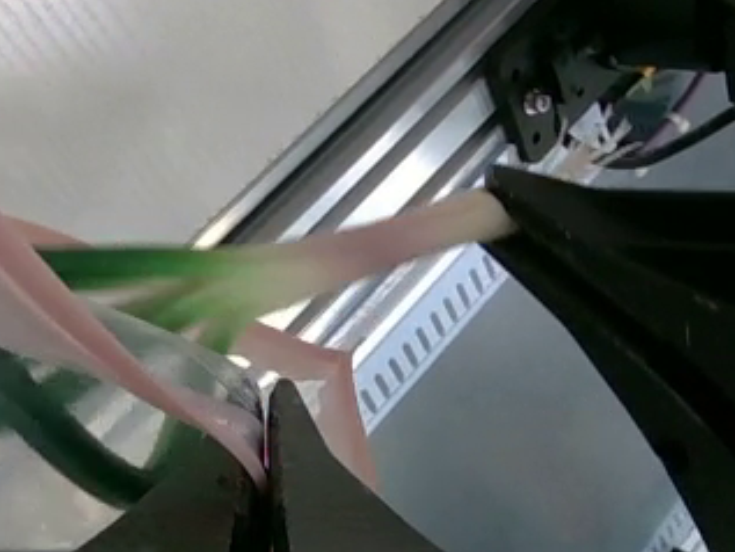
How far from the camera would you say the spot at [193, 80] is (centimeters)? 34.3
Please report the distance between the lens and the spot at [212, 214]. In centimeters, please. 36.6
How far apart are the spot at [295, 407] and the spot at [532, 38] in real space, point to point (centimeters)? 36.8
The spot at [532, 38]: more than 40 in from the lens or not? nope
